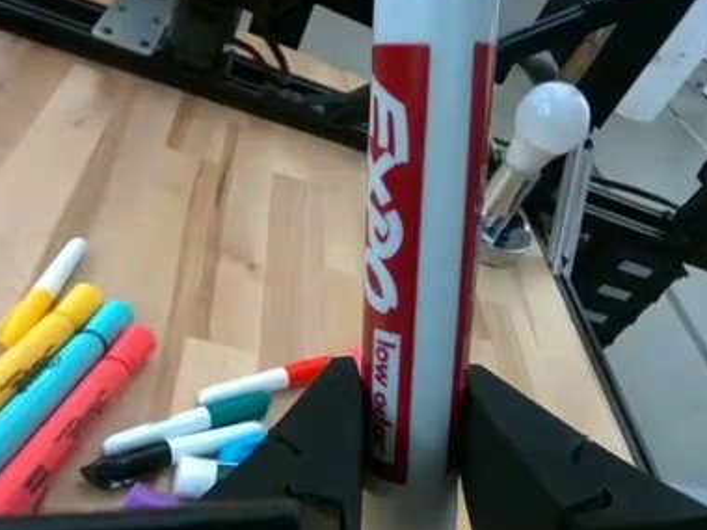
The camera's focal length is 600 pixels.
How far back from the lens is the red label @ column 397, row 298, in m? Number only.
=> 0.086
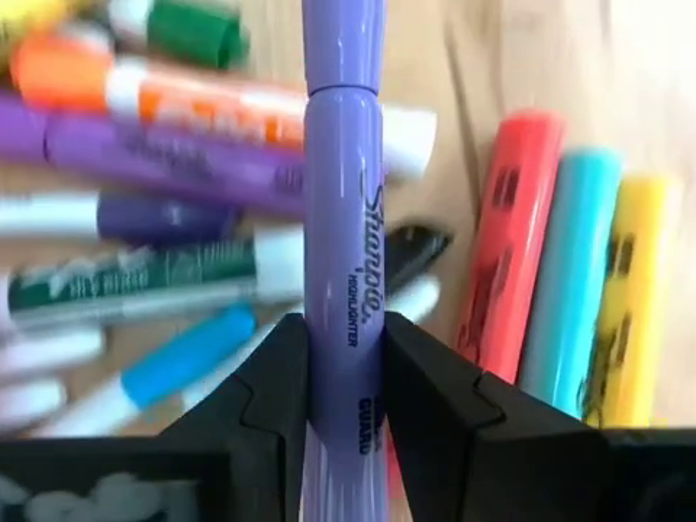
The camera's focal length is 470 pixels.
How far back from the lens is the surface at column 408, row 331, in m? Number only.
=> 0.095
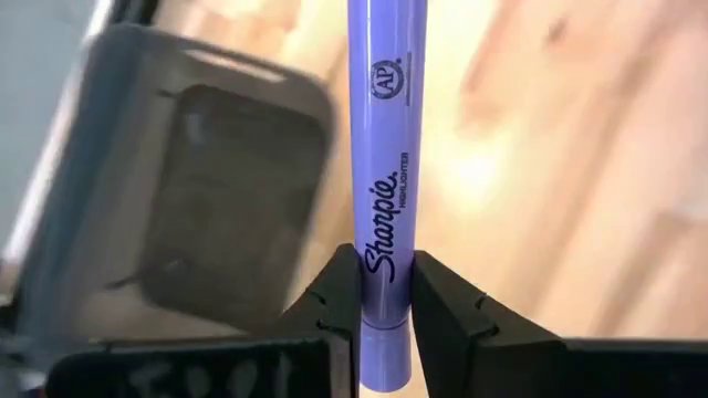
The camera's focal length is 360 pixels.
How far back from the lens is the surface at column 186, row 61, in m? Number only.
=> 0.263
